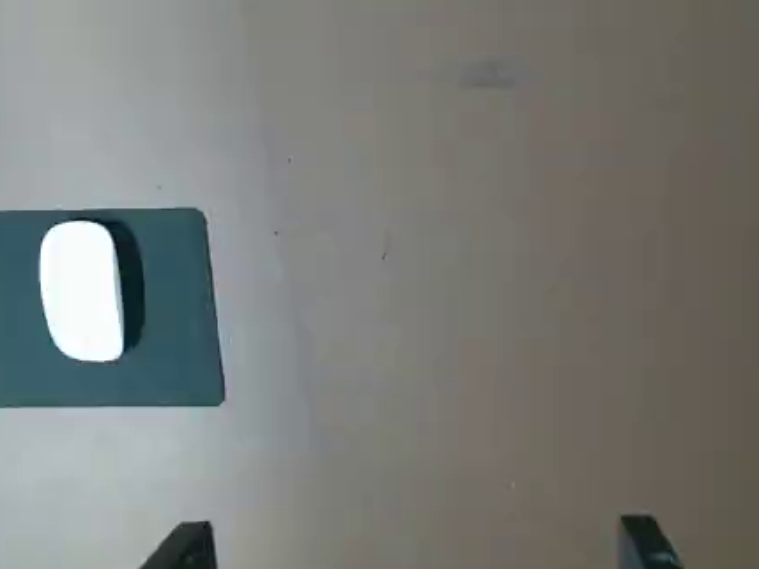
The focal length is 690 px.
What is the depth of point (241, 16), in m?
0.497
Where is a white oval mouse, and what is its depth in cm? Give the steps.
Position in the image: (78, 267)
Edges: (76, 221), (85, 360)
Size in the image = √((85 - 76)² + (360 - 221)²) = 139 px
Physical size ≈ 11.1 cm
Depth = focal length × physical size / size in the image = 690 × 11.1 / 139 = 55.1 cm
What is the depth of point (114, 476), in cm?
58.2
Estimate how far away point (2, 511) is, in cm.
59.4
